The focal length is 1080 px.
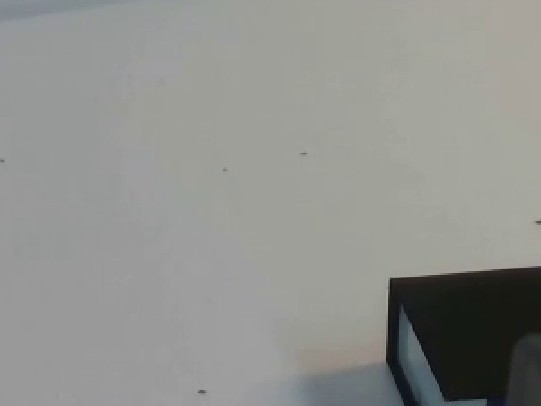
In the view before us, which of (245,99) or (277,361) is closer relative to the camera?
(277,361)

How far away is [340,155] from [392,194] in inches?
1.87

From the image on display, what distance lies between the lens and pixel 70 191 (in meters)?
0.540

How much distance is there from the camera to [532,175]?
525 millimetres

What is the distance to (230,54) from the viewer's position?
671mm

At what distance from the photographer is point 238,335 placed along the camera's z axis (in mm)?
436

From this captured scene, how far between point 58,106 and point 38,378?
0.782 ft

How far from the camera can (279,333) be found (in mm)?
436

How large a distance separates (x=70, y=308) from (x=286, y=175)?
0.452ft

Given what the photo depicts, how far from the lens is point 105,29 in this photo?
717 mm

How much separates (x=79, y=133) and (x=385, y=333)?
237 mm

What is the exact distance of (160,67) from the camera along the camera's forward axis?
26.06 inches

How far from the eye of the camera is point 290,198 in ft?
1.715

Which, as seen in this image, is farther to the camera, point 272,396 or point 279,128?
point 279,128

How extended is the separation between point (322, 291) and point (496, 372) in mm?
119

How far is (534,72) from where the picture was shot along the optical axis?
620mm

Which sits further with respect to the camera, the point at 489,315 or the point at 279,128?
the point at 279,128

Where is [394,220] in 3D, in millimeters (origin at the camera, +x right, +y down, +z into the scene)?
(56, 8, 500)

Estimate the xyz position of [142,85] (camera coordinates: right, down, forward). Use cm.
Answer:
(-7.6, -7.0, 64.1)

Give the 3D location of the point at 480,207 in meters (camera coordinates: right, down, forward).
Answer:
(0.095, 0.002, 0.504)

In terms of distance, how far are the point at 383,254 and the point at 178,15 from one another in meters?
0.315
